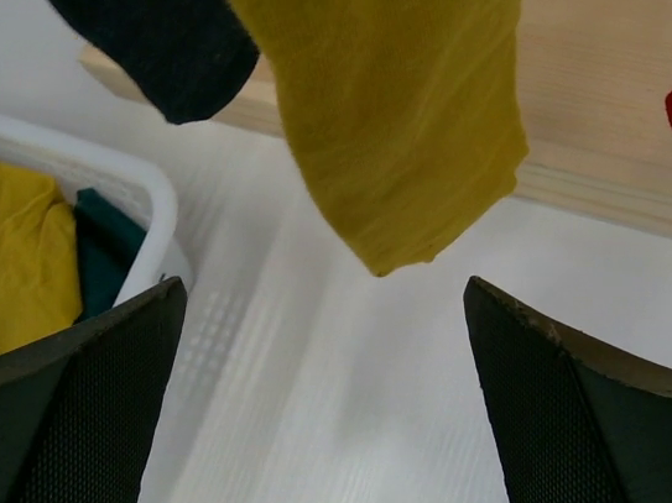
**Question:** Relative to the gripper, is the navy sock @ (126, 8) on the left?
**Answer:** Yes

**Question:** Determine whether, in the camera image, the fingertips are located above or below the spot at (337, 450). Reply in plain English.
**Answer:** In the camera image, the fingertips are above the spot at (337, 450).

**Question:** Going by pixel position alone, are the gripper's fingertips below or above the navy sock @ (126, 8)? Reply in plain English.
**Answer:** The gripper's fingertips appear below the navy sock @ (126, 8) in the camera image.

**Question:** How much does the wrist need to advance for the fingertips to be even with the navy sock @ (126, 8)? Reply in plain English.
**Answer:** 86 mm in the pointing direction.

